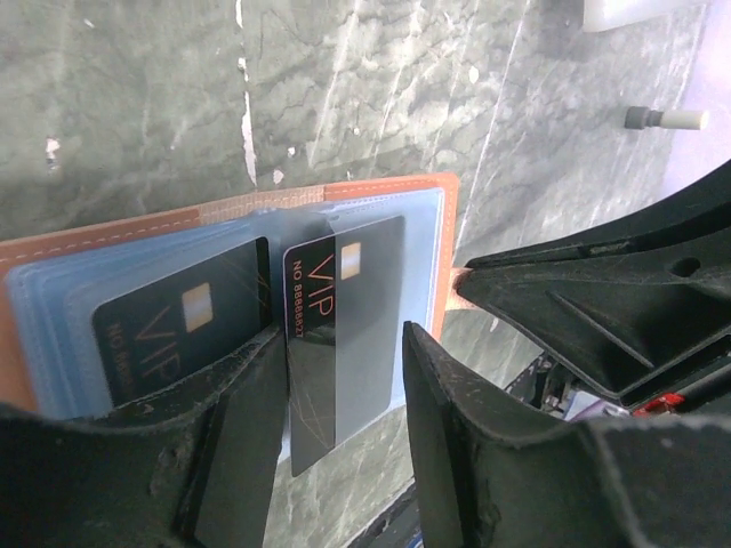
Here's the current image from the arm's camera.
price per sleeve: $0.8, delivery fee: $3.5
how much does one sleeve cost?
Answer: one sleeve costs $0.8.
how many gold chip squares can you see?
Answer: there are two gold chip squares in view.
how far away is the salmon card holder @ <388, 186> from the spot at <181, 19>
Answer: The actual distance between the spot at <181, 19> and the salmon card holder @ <388, 186> is close to 8.7 cm.
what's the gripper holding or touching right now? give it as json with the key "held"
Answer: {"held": "black vip card"}
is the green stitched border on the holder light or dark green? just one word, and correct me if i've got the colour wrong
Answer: orange
